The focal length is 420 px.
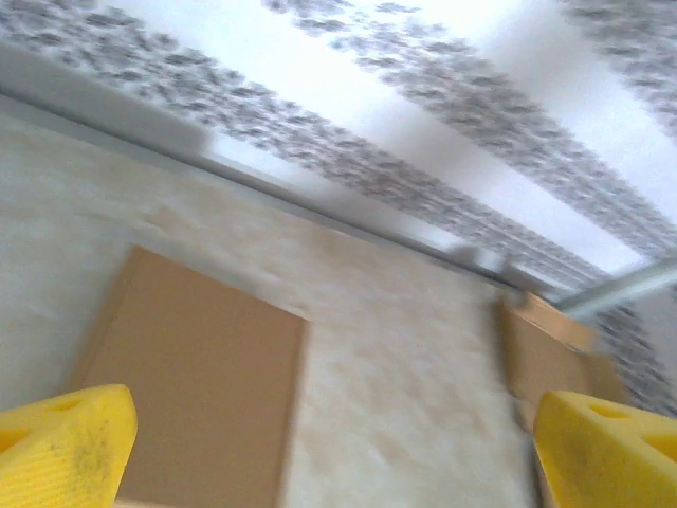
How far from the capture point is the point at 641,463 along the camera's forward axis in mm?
63

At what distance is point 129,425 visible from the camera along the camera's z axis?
9.3cm

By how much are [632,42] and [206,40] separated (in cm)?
37.1

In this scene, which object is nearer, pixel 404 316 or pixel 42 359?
pixel 42 359

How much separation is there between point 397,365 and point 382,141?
0.248 meters

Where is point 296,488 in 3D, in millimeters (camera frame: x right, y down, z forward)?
(-28, 188, 336)

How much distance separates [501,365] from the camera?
60.0cm

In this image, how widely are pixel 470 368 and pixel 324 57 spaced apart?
1.375 ft

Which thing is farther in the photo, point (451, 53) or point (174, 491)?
point (451, 53)

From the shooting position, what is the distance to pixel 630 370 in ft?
2.448

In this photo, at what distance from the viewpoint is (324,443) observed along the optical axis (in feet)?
1.215

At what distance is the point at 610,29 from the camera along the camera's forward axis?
0.355 metres

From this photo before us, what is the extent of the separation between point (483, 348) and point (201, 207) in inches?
16.91

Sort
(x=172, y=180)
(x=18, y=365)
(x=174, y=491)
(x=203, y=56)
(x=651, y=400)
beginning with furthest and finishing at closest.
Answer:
1. (x=651, y=400)
2. (x=172, y=180)
3. (x=203, y=56)
4. (x=18, y=365)
5. (x=174, y=491)

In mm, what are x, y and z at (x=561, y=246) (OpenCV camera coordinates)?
(374, -19, 674)

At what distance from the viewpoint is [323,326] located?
430 mm

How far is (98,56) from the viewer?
13.22 inches

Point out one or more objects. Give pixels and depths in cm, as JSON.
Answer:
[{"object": "box", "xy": [191, 382], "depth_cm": 27.2}]
